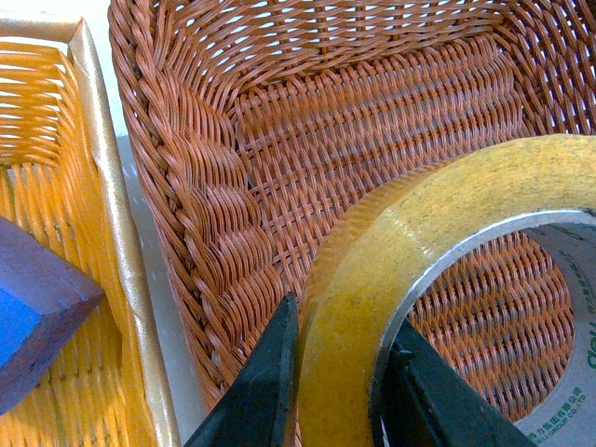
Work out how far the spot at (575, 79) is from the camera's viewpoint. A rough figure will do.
About 208 mm from the camera.
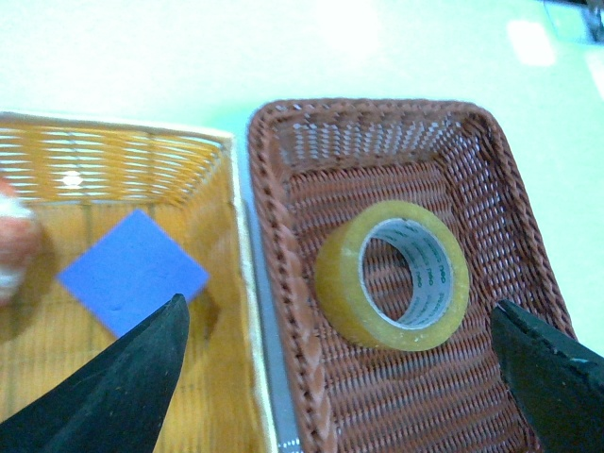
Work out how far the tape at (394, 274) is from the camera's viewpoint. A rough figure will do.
About 332 mm from the camera.
